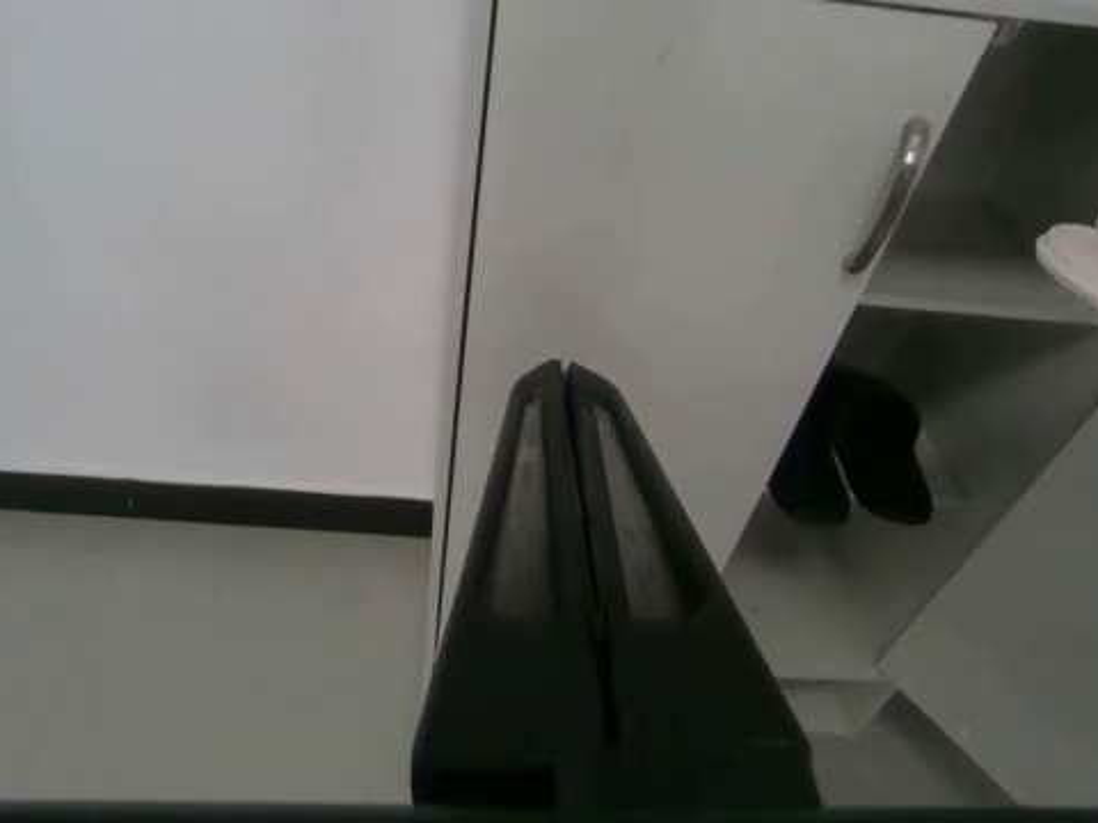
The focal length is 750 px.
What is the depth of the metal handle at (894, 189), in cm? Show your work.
Physical size ≈ 8.7 cm
Endpoints: (857, 274), (925, 119)
Apparent size = √((925 - 857)² + (274 - 119)²) = 169 px
Distance from the camera = focal length × physical size / apparent size = 750 × 8.7 / 169 = 38.6 cm
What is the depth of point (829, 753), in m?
0.88
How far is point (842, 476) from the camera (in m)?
0.71
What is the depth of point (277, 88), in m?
0.63
